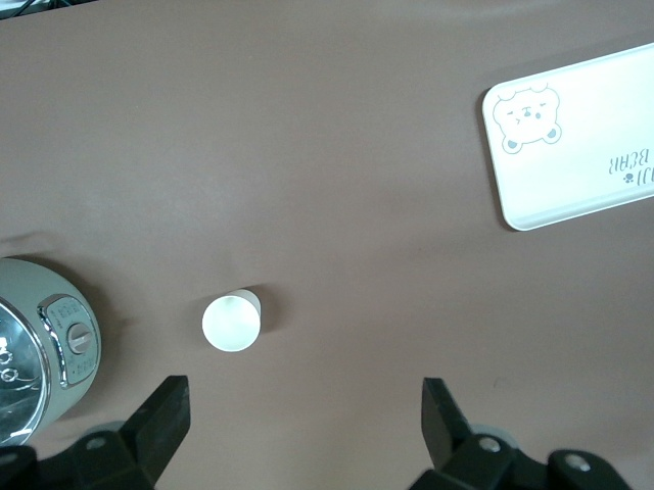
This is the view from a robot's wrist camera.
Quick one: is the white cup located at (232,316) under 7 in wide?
Yep.
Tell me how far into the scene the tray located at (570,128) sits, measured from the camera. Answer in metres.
It's roughly 0.590 m from the lens.
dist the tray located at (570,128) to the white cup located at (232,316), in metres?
About 0.564 m, straight-line.
